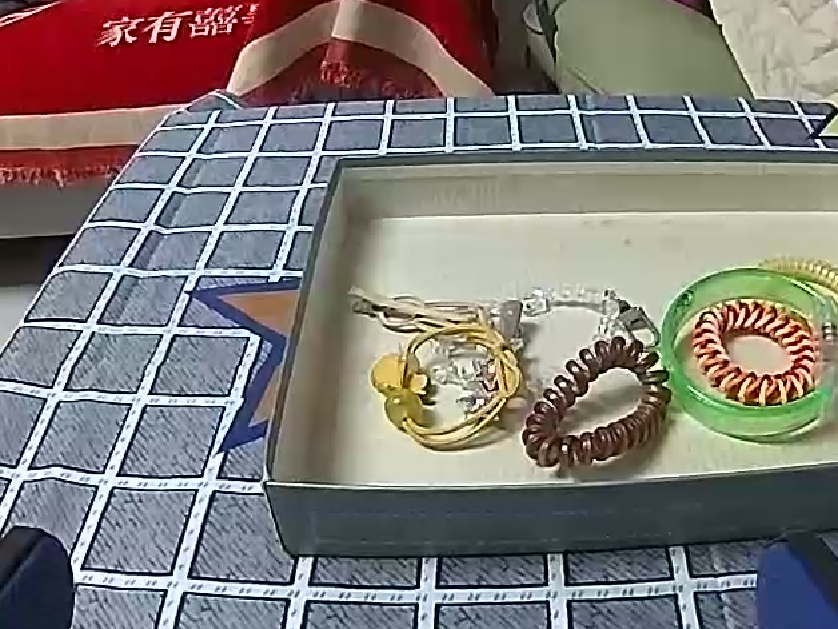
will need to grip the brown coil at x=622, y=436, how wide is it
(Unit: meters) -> 0.038
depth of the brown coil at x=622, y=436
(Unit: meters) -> 0.266
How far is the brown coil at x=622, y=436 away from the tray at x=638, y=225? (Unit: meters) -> 0.160
